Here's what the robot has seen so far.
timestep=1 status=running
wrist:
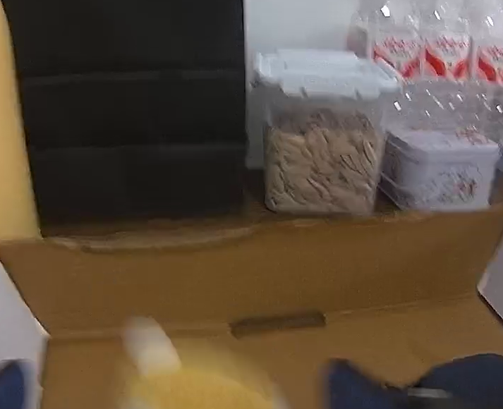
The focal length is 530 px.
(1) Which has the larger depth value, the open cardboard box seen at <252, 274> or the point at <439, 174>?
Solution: the point at <439, 174>
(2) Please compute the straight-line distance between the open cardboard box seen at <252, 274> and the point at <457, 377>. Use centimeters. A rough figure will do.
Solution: 13 centimetres
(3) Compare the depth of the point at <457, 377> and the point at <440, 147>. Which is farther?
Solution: the point at <440, 147>
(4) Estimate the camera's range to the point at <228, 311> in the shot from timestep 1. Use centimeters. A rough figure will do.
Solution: 31 centimetres
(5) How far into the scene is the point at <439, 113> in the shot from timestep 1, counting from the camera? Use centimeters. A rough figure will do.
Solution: 52 centimetres
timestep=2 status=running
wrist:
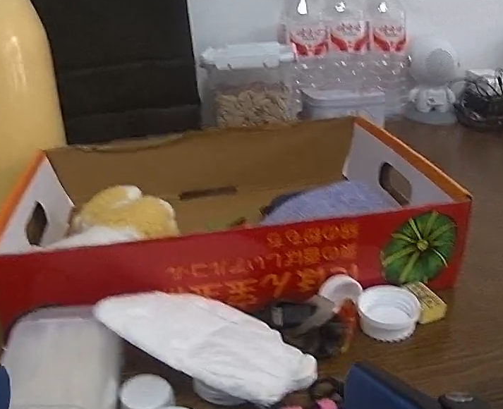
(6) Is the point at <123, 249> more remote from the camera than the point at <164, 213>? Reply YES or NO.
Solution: NO
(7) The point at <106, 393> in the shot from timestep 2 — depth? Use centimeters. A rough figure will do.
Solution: 25 centimetres
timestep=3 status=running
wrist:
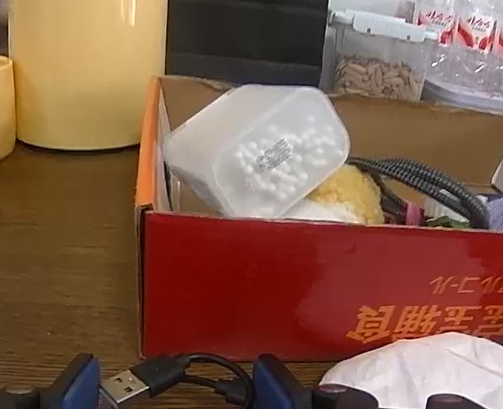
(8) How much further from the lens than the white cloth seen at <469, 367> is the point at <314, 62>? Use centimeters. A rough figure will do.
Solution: 35 centimetres
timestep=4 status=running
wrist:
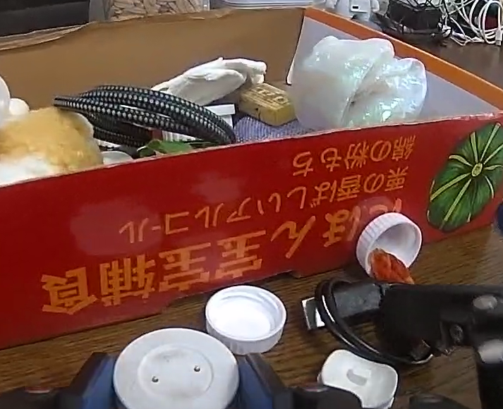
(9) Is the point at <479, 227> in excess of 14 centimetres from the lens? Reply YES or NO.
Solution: YES
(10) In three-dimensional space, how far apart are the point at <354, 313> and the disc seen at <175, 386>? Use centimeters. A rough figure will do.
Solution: 7 centimetres
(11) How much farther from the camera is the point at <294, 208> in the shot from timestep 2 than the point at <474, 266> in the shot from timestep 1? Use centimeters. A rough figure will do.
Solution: 9 centimetres
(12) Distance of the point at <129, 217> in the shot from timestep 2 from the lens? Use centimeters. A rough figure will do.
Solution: 37 centimetres
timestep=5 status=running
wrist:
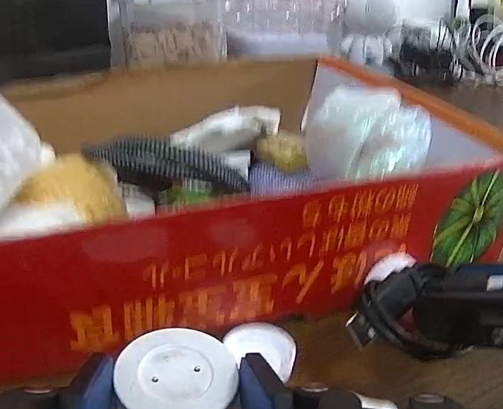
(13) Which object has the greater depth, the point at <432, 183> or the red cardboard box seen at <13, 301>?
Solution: the point at <432, 183>
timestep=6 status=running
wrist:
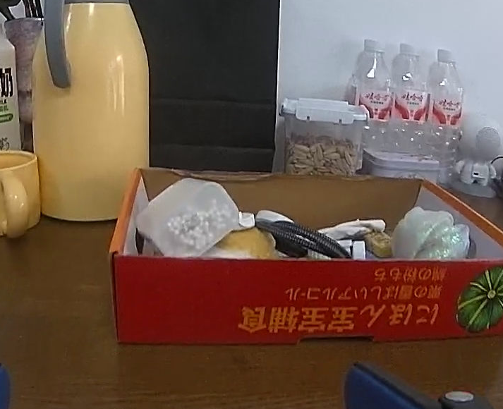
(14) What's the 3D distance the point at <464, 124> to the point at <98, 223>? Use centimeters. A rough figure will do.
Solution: 60 centimetres
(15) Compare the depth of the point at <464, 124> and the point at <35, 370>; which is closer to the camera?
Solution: the point at <35, 370>
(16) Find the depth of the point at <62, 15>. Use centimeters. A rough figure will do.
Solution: 48 centimetres
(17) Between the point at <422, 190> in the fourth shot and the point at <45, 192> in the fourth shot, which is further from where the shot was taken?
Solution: the point at <422, 190> in the fourth shot
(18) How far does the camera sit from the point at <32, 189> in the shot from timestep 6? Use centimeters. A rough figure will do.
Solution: 55 centimetres
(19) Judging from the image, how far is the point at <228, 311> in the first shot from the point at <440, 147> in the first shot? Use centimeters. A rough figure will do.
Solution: 26 centimetres
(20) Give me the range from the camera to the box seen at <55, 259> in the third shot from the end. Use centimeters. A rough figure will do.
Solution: 16 centimetres
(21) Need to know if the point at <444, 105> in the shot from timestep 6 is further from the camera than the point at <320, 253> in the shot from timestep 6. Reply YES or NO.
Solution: YES
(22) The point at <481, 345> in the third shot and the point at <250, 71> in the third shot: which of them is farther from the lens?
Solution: the point at <250, 71> in the third shot
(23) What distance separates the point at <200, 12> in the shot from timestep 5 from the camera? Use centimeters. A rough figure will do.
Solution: 51 centimetres
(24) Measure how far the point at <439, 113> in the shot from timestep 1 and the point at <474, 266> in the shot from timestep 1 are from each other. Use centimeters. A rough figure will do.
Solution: 23 centimetres
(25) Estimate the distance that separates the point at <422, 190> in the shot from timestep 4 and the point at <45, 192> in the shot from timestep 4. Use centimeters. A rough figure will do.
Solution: 16 centimetres
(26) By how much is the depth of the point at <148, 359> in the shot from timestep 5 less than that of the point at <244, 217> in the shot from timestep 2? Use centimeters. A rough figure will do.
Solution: 35 centimetres
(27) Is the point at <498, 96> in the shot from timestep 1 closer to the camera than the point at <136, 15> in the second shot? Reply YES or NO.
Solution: YES
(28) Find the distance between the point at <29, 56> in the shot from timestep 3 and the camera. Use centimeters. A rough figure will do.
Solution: 39 centimetres
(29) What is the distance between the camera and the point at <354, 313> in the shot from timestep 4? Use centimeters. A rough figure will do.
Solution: 19 centimetres
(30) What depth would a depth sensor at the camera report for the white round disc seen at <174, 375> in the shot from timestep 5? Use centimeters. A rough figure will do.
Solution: 15 centimetres
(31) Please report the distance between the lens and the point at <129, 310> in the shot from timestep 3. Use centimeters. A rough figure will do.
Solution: 24 centimetres
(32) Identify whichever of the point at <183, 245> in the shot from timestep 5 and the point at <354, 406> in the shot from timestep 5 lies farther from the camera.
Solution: the point at <183, 245> in the shot from timestep 5
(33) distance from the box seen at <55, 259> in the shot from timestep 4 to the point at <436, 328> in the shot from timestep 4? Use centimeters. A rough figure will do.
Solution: 13 centimetres
